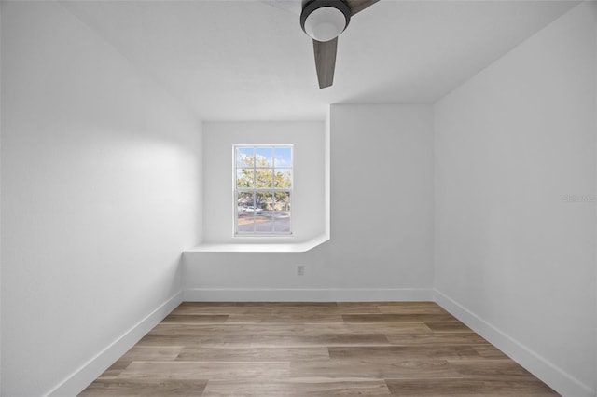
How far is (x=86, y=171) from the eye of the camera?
196 centimetres

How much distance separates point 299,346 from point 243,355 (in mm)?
451

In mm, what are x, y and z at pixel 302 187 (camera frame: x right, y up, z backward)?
(60, 153, -4387)

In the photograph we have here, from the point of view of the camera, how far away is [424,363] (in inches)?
87.7

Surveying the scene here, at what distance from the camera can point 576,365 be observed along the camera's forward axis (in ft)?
5.89

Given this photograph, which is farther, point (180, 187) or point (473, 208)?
point (180, 187)

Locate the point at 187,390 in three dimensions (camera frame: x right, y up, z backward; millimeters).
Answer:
(-689, -1201, -1922)

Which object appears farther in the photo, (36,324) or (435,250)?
(435,250)

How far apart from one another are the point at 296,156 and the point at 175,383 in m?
3.07

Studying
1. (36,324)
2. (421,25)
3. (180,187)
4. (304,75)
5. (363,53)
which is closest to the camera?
(36,324)

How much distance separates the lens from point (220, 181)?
14.3ft

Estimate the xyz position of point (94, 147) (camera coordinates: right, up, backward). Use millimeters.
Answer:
(-1345, 335, -2033)

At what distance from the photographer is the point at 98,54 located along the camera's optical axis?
208cm

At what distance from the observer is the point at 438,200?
11.3 feet

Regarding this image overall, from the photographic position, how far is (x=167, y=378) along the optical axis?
2.05m

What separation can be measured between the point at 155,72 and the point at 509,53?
2.81 m

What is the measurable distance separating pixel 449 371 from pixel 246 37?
2.67m

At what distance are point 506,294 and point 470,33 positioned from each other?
1.91m

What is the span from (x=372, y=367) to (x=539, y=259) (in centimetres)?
134

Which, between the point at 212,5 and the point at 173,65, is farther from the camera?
the point at 173,65

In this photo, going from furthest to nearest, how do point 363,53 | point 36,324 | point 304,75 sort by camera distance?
point 304,75 > point 363,53 > point 36,324

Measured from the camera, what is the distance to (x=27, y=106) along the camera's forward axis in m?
1.55

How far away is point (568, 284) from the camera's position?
1.84 m
